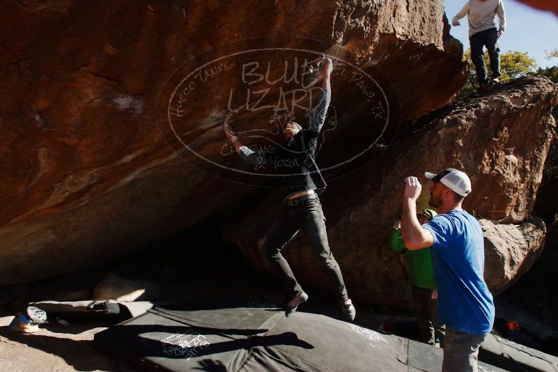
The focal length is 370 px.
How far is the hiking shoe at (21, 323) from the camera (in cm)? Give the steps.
Opposite edges: (8, 327), (38, 327)
True size parallel to the image plane ≈ 26.2 cm
Apparent size = 38 − 8 = 30 px
Distance from the camera = focal length × true size ÷ apparent size = 370 × 26.2 ÷ 30 = 323.1 cm
